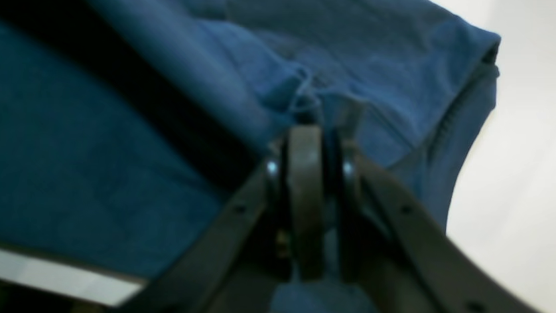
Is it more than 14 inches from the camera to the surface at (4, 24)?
No
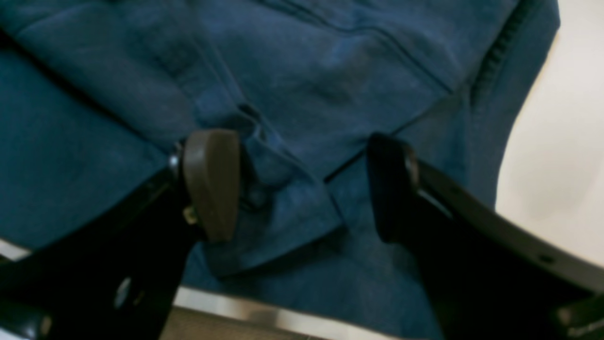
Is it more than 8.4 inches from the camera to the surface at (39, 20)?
No
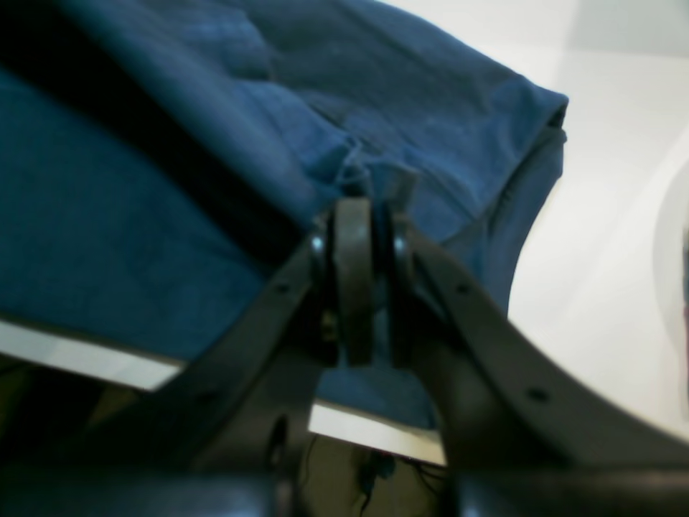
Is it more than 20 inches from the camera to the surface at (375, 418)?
No
